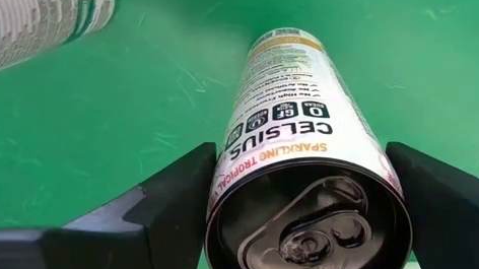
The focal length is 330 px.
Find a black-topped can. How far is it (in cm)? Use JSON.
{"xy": [311, 222], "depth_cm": 8.3}
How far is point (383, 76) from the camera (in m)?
0.234
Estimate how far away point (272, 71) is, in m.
0.132
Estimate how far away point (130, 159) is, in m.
0.250
